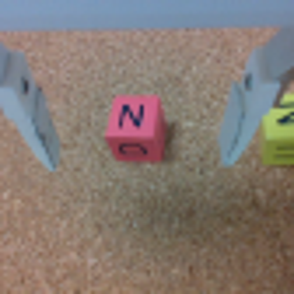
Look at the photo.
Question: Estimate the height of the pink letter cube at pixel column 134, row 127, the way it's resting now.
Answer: 3.5 cm.

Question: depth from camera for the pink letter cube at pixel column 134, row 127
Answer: 24.9 cm.

